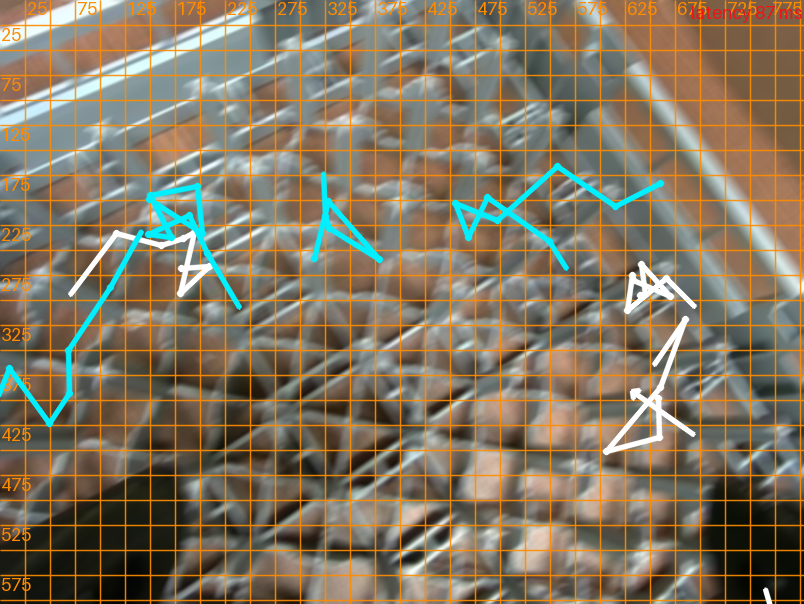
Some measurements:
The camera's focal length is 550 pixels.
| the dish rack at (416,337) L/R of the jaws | Left |
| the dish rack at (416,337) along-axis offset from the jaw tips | 0.23 meters |
